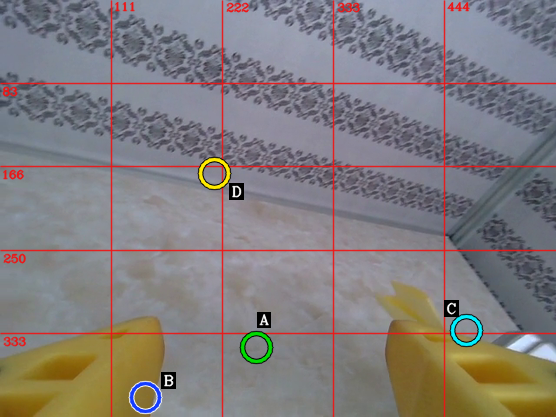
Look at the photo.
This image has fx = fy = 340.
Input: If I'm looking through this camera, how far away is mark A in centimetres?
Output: 43.7
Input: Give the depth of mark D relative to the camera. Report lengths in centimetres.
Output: 66.8
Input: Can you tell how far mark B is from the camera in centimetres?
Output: 8.3
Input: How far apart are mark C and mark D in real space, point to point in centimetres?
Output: 56.4
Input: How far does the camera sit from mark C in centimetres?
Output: 63.6
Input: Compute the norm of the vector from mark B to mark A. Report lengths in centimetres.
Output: 37.7
